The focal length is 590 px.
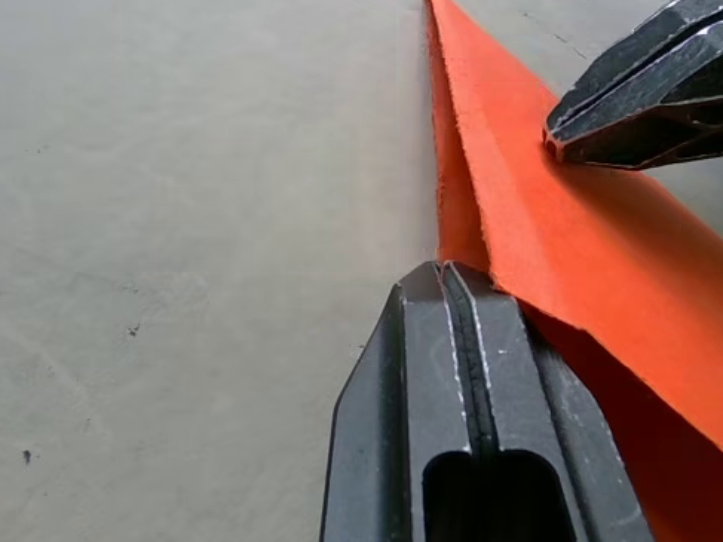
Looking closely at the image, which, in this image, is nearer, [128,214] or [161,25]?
[128,214]

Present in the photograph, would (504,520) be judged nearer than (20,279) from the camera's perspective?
Yes

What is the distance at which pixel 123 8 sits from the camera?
0.430ft

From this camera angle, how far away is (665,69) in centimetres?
10.5

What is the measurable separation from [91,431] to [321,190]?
57 mm

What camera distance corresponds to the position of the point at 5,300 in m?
0.09

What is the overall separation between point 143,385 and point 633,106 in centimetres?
9.9

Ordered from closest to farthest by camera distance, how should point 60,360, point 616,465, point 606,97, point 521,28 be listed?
point 616,465 < point 60,360 < point 606,97 < point 521,28

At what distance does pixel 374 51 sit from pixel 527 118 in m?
0.04

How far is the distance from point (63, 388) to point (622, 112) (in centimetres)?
10.7

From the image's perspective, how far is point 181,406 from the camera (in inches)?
3.48

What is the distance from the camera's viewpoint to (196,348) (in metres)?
0.09

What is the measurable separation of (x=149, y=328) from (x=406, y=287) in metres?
0.04

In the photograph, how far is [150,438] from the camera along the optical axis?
8.6cm

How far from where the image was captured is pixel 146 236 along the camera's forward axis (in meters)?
0.10

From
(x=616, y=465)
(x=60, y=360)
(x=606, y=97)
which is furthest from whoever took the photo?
(x=606, y=97)

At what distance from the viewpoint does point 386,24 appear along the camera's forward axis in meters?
0.15

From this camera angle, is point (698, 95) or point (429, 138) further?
point (429, 138)

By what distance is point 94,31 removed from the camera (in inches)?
4.94

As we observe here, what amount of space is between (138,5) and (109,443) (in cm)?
9.8

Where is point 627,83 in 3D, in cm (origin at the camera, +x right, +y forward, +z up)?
(5.2, 10.9, 3.7)

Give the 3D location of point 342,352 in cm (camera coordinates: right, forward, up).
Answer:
(-0.3, 9.6, -1.3)

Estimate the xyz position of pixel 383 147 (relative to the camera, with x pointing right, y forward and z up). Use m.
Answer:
(0.005, 0.123, 0.026)
